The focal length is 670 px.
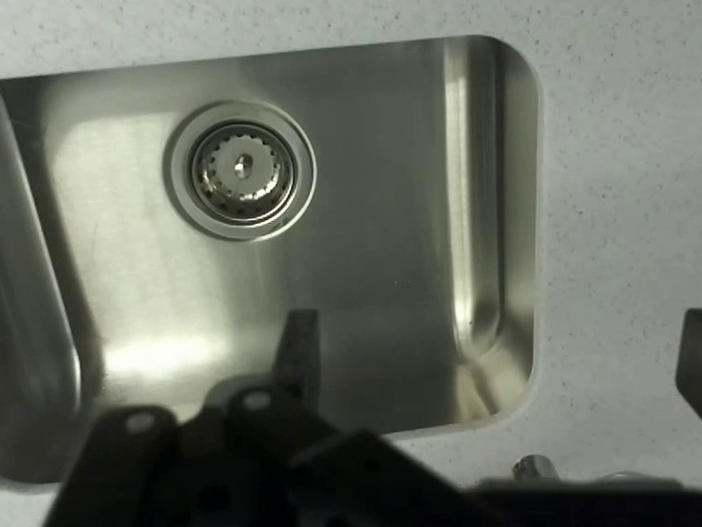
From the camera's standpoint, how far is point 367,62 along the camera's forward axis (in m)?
0.514

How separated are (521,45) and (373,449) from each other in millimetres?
322

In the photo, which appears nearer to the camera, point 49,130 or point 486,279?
point 49,130

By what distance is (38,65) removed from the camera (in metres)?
0.350

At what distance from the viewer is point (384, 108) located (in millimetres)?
531

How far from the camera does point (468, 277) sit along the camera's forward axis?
0.576 meters

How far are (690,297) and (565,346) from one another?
90 mm

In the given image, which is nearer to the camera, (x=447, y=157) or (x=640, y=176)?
(x=640, y=176)

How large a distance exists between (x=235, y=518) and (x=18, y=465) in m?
0.416

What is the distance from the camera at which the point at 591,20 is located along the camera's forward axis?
36.5 cm

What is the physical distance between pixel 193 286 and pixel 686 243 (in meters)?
0.381

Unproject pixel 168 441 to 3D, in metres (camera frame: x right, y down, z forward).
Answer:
(-0.029, 0.028, 0.108)

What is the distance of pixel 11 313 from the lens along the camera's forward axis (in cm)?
53.2

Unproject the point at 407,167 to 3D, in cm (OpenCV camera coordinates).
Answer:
(4.7, -8.0, 55.1)

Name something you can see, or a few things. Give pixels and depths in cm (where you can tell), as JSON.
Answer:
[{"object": "stainless sink", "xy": [518, 188]}, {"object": "basket strainer", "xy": [242, 171], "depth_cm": 55.2}]

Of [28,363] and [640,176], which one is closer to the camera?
[640,176]

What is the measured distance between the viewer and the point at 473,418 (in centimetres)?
48.7

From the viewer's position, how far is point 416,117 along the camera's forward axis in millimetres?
534
